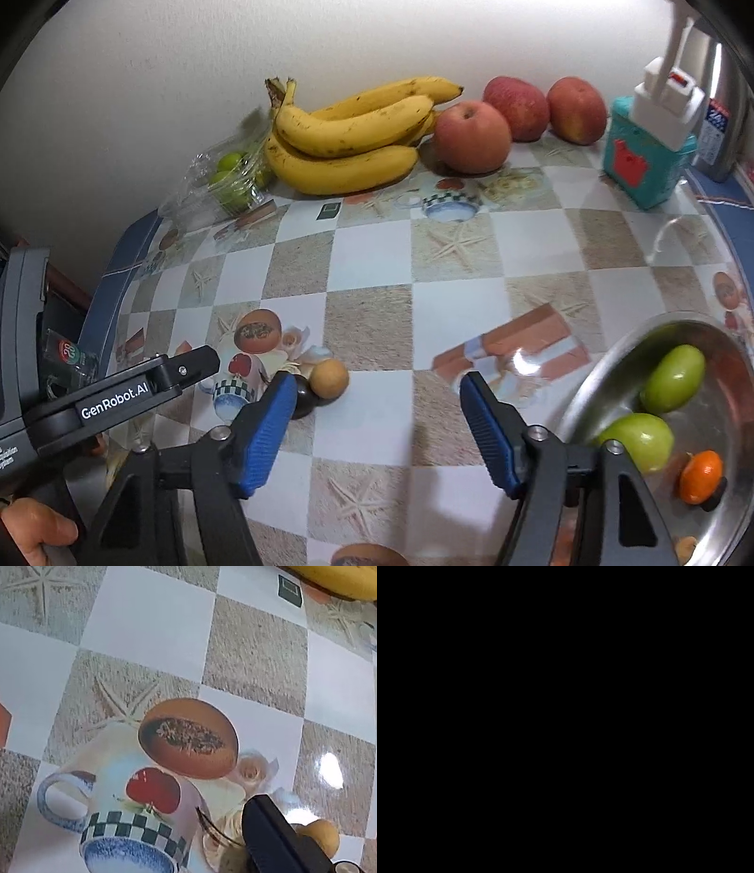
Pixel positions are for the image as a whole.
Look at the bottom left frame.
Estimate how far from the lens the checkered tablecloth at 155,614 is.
About 19cm
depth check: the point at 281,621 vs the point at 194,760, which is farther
The point at 281,621
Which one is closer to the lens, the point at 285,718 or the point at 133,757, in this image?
The point at 133,757
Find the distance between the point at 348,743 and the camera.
About 21cm
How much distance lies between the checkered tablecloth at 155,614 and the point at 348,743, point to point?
About 15cm
